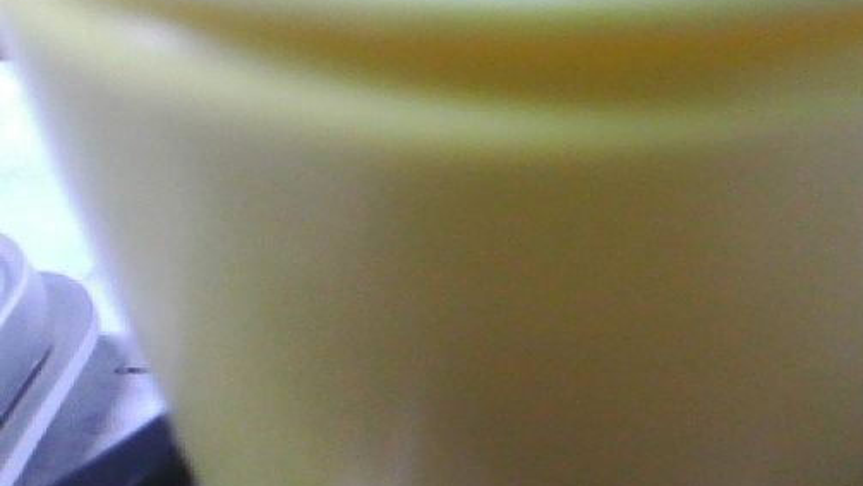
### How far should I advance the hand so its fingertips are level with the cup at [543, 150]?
12.3 cm

